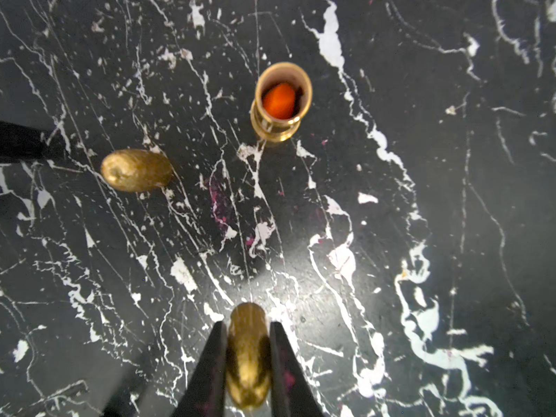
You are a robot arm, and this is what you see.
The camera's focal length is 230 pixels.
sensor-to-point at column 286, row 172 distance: 128 mm.
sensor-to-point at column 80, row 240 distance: 121 mm.
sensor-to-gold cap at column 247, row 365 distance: 79 mm.
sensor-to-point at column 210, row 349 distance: 76 mm.
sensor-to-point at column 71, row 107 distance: 111 mm.
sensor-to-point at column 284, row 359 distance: 75 mm.
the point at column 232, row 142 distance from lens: 122 mm.
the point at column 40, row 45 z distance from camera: 105 mm.
